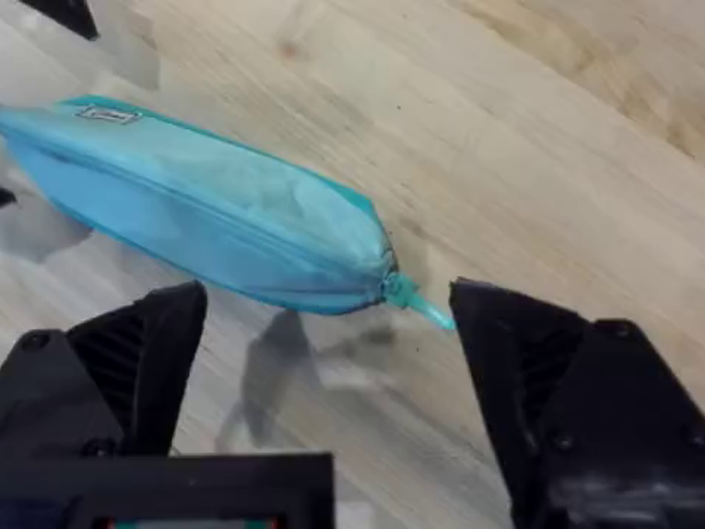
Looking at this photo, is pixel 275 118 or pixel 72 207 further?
pixel 275 118

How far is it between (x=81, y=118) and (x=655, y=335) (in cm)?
35.6

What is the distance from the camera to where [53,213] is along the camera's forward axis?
34.8 centimetres

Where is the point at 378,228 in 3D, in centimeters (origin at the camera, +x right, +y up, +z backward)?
(1.4, 1.9, -29.0)

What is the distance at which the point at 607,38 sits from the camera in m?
0.345

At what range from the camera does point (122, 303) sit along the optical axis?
1.122ft

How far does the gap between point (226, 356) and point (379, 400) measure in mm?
99

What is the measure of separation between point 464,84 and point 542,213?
0.314 ft

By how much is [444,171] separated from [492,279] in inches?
2.92

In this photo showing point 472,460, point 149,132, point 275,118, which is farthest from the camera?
point 275,118

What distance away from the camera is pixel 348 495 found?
32.7 cm

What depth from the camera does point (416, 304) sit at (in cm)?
32.6

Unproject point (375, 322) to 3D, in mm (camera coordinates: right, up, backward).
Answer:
(14, -36, -335)

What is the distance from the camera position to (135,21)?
1.176 ft

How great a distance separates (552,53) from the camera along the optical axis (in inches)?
13.61

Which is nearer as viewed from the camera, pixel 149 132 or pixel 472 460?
pixel 149 132

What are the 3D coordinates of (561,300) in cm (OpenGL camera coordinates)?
(12.6, -2.2, -33.2)

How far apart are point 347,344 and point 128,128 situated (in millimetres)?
180

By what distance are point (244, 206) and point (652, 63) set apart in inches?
10.60

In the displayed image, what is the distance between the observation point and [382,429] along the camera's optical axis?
33.0cm

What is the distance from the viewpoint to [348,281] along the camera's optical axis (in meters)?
0.278

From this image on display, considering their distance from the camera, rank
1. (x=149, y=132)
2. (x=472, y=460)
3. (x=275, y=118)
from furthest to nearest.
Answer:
(x=275, y=118) → (x=472, y=460) → (x=149, y=132)
